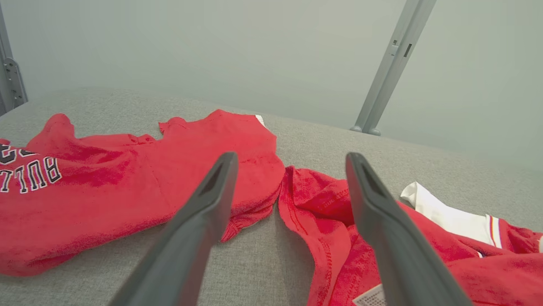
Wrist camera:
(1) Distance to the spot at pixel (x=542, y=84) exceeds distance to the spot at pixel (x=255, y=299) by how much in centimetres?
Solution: by 52.1 centimeters
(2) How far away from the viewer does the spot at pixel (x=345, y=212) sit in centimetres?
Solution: It's roughly 26.2 centimeters from the lens.
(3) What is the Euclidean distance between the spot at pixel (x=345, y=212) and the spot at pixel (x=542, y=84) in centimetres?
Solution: About 91.0 centimeters, straight-line.
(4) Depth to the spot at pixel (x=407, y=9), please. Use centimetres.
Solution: Roughly 64.0 centimeters.
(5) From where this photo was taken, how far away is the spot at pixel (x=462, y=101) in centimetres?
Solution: It's roughly 77.9 centimeters from the lens.
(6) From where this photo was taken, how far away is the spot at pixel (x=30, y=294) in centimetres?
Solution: The camera is 19.0 centimeters from the spot at pixel (x=30, y=294).
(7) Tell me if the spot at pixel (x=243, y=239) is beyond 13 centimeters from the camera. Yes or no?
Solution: Yes
